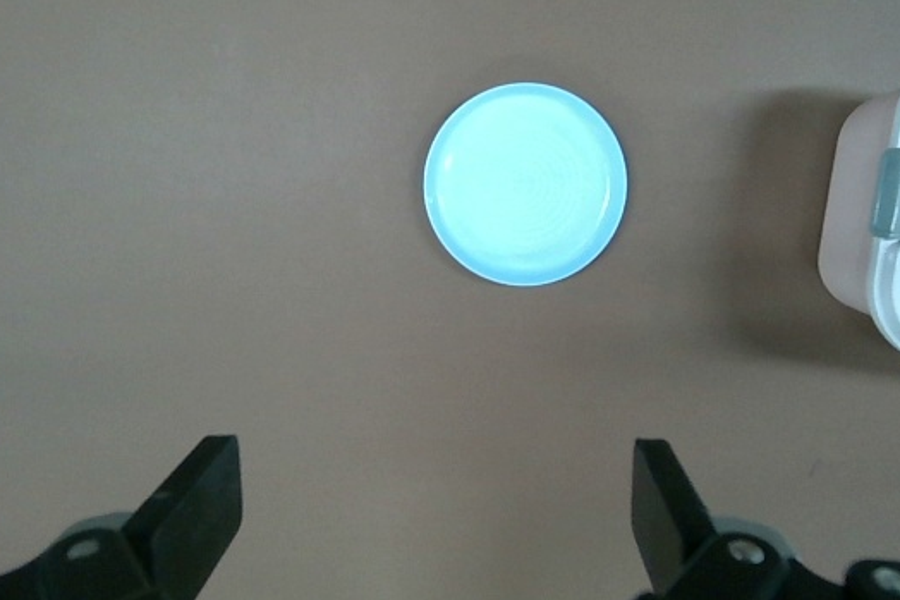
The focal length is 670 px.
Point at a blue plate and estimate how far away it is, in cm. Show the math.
Location: (524, 177)
Opposite edges: (425, 183), (626, 183)
Size in pixels = 626 - 425 = 201 px
Real size ≈ 18.5 cm
Distance from the camera = focal length · real size / size in pixels = 670 · 18.5 / 201 = 61.7 cm
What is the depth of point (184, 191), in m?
0.64
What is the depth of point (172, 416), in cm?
64.8
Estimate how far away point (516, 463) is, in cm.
64.4
